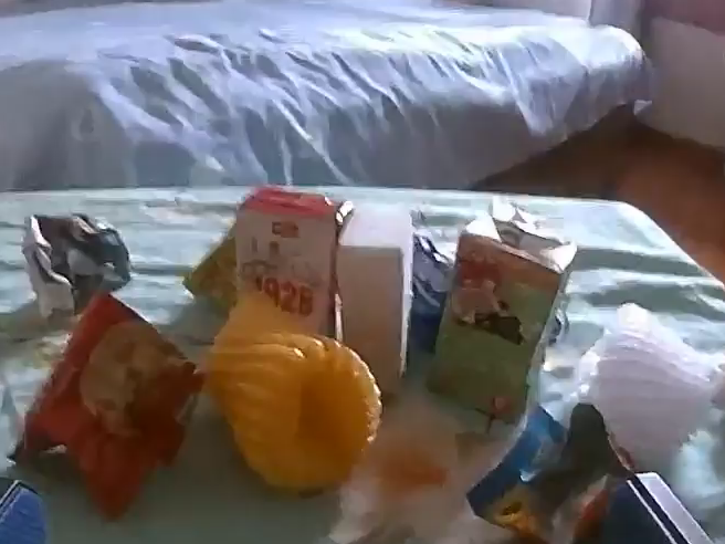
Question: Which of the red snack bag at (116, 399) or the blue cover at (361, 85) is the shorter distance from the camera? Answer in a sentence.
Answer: Weighing the red snack bag at (116, 399) against the blue cover at (361, 85) for camera distance, the nearer is the red snack bag.

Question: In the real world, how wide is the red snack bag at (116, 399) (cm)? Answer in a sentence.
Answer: A grasp on the red snack bag at (116, 399) requires a jaw opening of about 6.2 cm.

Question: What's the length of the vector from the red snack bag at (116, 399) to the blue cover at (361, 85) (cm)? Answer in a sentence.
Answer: A string stretched from the red snack bag at (116, 399) to the blue cover at (361, 85) would measure 69.0 cm.

